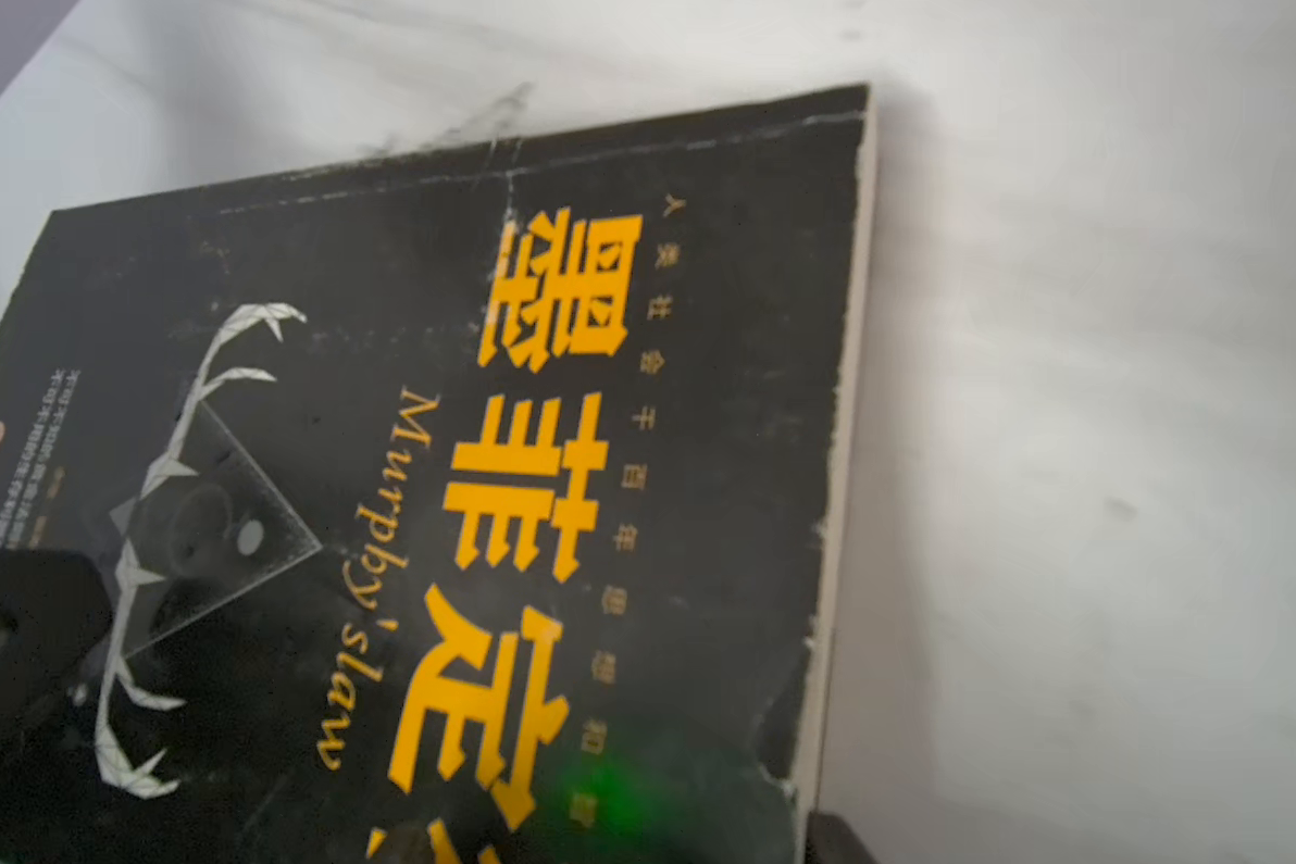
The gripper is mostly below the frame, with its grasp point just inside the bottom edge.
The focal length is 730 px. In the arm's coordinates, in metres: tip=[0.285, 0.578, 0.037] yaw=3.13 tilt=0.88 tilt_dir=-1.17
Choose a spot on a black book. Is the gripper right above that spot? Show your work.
Black book: at (424, 418)
Going straight down, the gripper lands at: (594, 863)
Error right in the image ≈ -0.029 m
Error up in the image ≈ 0.060 m
Image right, in the arm's axes = (cos(yaw), sin(yaw)) = (cos(3.13), sin(3.13)) = (-1.000, 0.012)
Image up, in the arm's axes = (-sin(yaw), cos(yaw)) = (-0.012, -1.000)
Move = error right · image right + error up · image up = -0.029 · (-1.000, 0.012) + 0.060 · (-0.012, -1.000) = (0.028, -0.060) m
New position = tip + move = (0.285, 0.578) + (0.028, -0.060) = (0.313, 0.518) m
Length of the move = √(0.028² + (-0.060)²) = 0.066 m
Lined up (within 0.02 m)? 0.066 ≥ 0.02, so no
